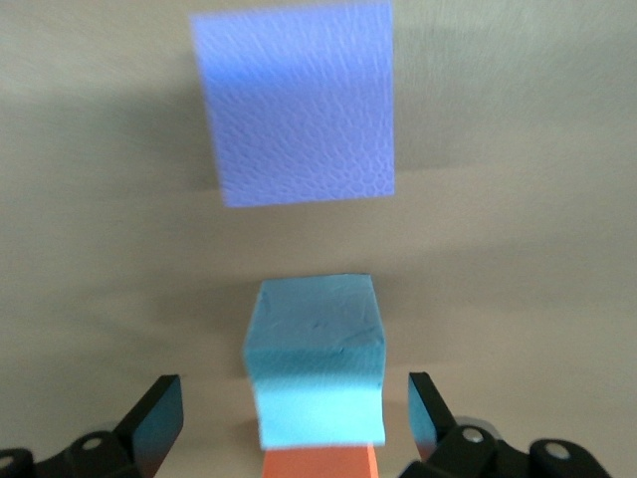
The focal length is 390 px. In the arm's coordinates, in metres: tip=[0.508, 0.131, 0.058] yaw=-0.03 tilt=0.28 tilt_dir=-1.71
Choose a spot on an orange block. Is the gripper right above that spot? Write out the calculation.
Orange block: pixel (330, 462)
Spot straight below the gripper: (295, 379)
Gap right in the image ≈ 0.015 m
Gap up in the image ≈ -0.080 m
Image right, in the arm's axes = (cos(yaw), sin(yaw)) = (cos(-0.03), sin(-0.03)) = (1.000, -0.030)
Image up, in the arm's axes = (-sin(yaw), cos(yaw)) = (0.030, 1.000)
Move = gap right × image right + gap up × image up = 0.015 × (1.000, -0.030) + (-0.080) × (0.030, 1.000) = (0.013, -0.080) m
New position = tip + move = (0.508, 0.131) + (0.013, -0.080) = (0.521, 0.051) m
Length of the move = √(0.013² + (-0.080)²) = 0.081 m
Lined up (within 0.02 m)? 0.081 ≥ 0.02, so no
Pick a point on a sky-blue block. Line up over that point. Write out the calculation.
Sky-blue block: pixel (315, 341)
Spot straight below the gripper: (295, 379)
Gap right in the image ≈ 0.009 m
Gap up in the image ≈ 0.013 m
Image right, in the arm's axes = (cos(yaw), sin(yaw)) = (cos(-0.03), sin(-0.03)) = (1.000, -0.030)
Image up, in the arm's axes = (-sin(yaw), cos(yaw)) = (0.030, 1.000)
Move = gap right × image right + gap up × image up = 0.009 × (1.000, -0.030) + 0.013 × (0.030, 1.000) = (0.009, 0.013) m
New position = tip + move = (0.508, 0.131) + (0.009, 0.013) = (0.517, 0.144) m
Length of the move = √(0.009² + 0.013²) = 0.016 m
Lined up before moving (within 0.02 m)? 0.016 < 0.02, so yes
